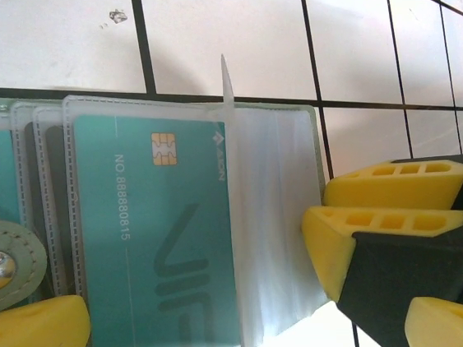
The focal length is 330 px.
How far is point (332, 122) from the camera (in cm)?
19.0
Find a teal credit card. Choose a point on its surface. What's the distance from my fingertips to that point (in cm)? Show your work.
Where the fingertips would meet: pixel (247, 311), depth ≈ 9.4 cm
Teal credit card: pixel (154, 185), depth ≈ 10.9 cm
Forward = object depth - fingertip depth = 10.9 - 9.4 = 1.5 cm
Right of the fingertips ≈ -3.1 cm
Down from the fingertips ≈ -3.7 cm
Straight-line distance = √(forward² + right² + down²) = √(1.5² + (-3.1)² + (-3.7)²) = 5.1 cm
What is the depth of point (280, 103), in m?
0.166
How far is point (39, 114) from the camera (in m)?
0.093
